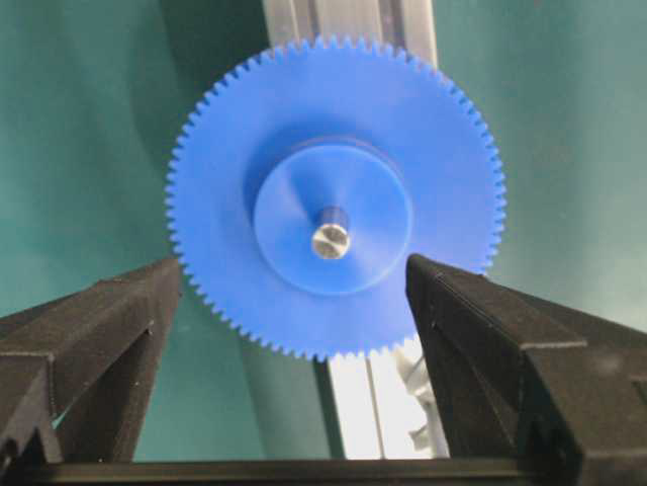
In terms of distance to the camera, which is greater: pixel column 531, row 192 or the shaft at column 329, row 241? Tell me briefly. Answer: Pixel column 531, row 192 is farther.
What is the depth value of pixel column 376, row 180? Roughly is fine. Tell me briefly. Answer: Roughly 20 cm from the viewpoint.
Camera-to-pixel column 308, row 310 range? Roughly is fine. Tell me briefly. Answer: Depth: 23 cm.
Can you tell how far pixel column 274, row 224 is from the camera? Roughly is fine. Tell me briefly. Answer: Close to 21 cm.
For my depth test, please say which of pixel column 278, row 386 and pixel column 207, row 247 is the farther object. Tell me briefly. Answer: Pixel column 278, row 386.
Is pixel column 321, row 198 less than 9.8 cm from the camera? (yes/no) Answer: No.
